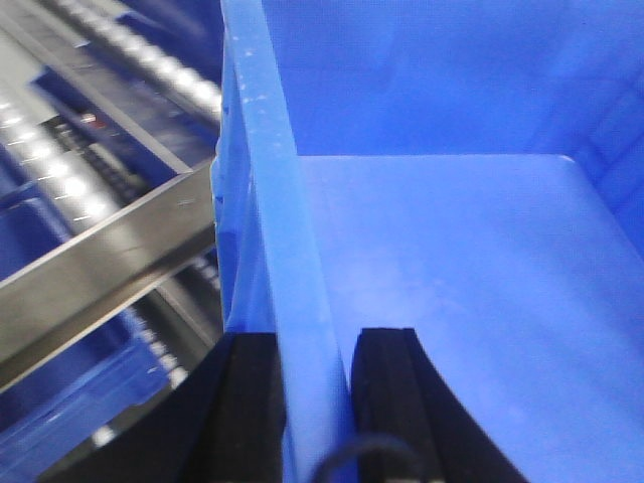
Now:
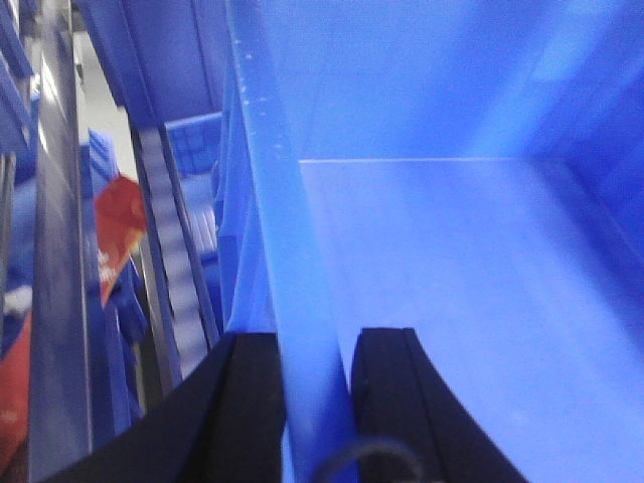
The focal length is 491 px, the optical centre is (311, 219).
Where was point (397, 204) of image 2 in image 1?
[350, 228]
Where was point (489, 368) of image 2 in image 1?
hidden
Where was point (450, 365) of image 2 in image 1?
hidden
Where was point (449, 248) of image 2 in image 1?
[403, 271]
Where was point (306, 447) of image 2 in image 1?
moved
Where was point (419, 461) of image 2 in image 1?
on the gripper
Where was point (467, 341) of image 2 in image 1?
hidden
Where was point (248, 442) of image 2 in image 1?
on the gripper
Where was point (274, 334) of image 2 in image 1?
on the gripper
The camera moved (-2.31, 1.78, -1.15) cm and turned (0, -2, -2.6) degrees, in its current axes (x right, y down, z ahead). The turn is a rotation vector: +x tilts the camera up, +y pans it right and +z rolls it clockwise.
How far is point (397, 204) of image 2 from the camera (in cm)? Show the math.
Same point in image 1: (350, 228)
Lens distortion: small
Without the rotation = (350, 228) rotated by (0, 2, 2.6) degrees = (367, 230)
Disparity in x = 367 - 397 = -30 px
Pixels from centre = 367 - 311 = 56 px
Depth = (focal length × move right - pixels from centre × move ahead) / disparity = (491 × (-2.31) - 56 × (-1.15)) / (-30) = (-1134.21 - (-64.4)) / (-30) = -1069.81 / (-30) = 35.7 cm
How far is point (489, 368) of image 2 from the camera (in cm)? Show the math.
Same point in image 1: hidden, so can't triangulate
Depth ≈ 29.0 cm
